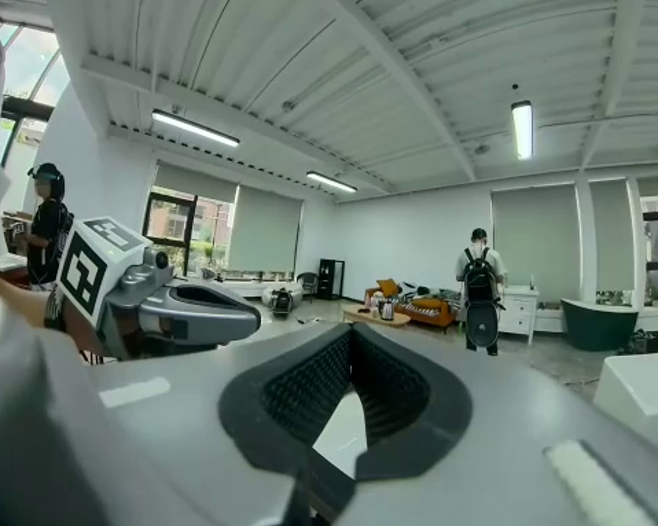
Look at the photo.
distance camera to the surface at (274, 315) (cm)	388
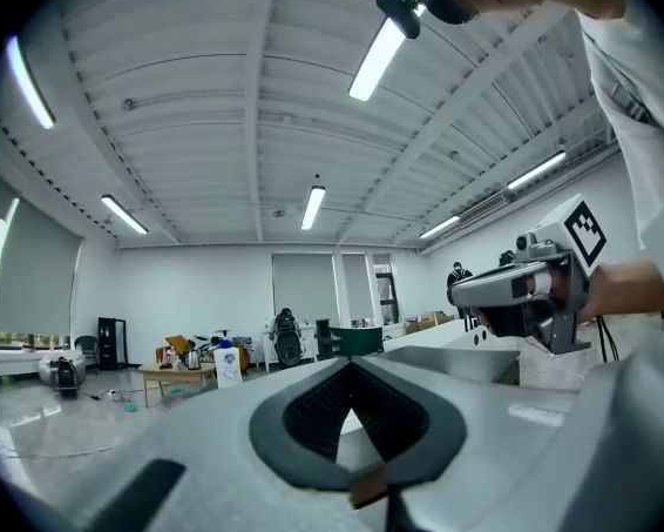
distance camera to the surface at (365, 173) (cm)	251
